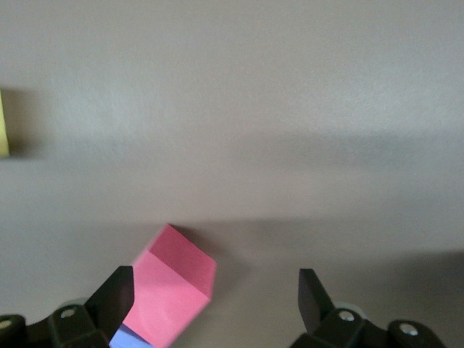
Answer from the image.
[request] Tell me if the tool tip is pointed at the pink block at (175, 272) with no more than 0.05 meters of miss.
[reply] yes
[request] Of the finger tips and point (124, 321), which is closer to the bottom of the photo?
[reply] Point (124, 321) is closer to the bottom edge than the finger tips.
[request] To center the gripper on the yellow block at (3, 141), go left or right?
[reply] Hmm, left.
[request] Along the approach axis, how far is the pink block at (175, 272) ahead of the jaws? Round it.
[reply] About 0.04 meters along the axis.
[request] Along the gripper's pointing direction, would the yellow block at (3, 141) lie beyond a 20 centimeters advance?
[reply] no
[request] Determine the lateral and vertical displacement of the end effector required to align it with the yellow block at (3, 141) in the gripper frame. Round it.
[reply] It's 0.19 meters left and 0.09 meters up in the gripper's frame.
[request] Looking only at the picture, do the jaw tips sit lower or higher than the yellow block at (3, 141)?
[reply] In the picture, the jaw tips appear lower than the yellow block at (3, 141).
